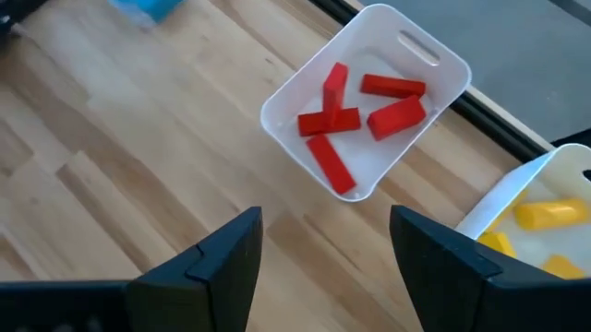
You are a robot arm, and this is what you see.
Operator: Operator question: is the yellow block at (565, 212) on the right of the gripper? Write 1 for yes and 0 for no.
Robot: 1
Operator: What's the approach distance from the fingertips to the red block at (319, 144), in cm?
Robot: 25.5
Operator: Up or down in my own frame, to aim at the white bin at (372, 46)?
Robot: up
Operator: For the white bin at (372, 46), what's the left/right correction for the gripper, in cm? Positive means left.
Robot: -8.3
